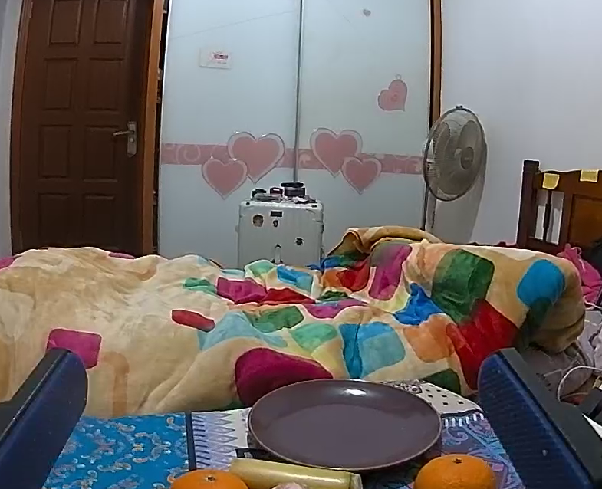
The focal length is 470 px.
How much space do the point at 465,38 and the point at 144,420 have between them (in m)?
2.40

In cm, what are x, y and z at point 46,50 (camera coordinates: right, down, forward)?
(-156.4, -118.1, 241.7)

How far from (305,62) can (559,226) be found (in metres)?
1.46

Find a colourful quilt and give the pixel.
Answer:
[251, 322]

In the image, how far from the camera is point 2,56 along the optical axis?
232.8 centimetres

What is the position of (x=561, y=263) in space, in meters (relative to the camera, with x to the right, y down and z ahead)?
(0.506, 0.042, 0.816)

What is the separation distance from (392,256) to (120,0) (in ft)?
7.94

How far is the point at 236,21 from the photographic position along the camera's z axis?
7.086 feet

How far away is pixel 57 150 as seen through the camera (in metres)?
2.56

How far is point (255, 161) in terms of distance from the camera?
2310 mm

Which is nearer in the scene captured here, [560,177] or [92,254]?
[92,254]

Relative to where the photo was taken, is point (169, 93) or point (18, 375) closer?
point (18, 375)

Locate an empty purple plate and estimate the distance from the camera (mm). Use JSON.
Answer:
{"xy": [345, 425], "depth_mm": 479}

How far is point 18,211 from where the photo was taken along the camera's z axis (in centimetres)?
255.1

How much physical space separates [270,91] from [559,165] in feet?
4.62

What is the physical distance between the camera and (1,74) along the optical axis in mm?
2351

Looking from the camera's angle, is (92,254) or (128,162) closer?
(92,254)

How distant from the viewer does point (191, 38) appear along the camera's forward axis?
2.12 meters

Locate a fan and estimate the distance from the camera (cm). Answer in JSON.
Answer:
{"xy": [455, 153], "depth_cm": 199.9}

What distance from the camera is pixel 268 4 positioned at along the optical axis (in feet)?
7.15
